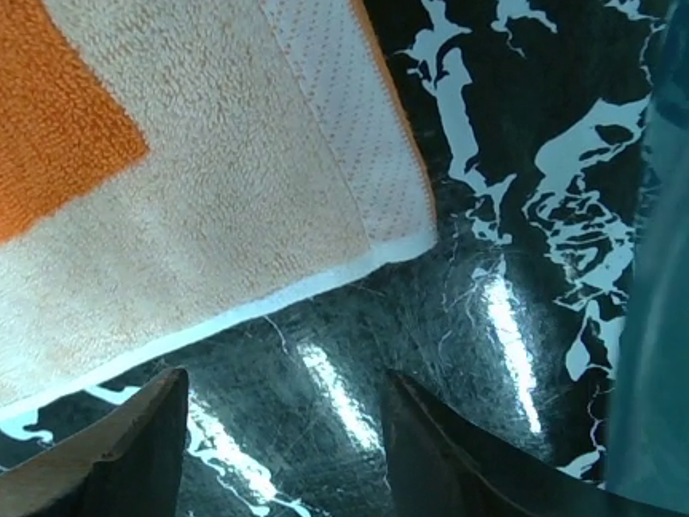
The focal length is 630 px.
the towel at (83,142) left/right of gripper - Left
remaining fingertip advance to the towel - 3.2 cm
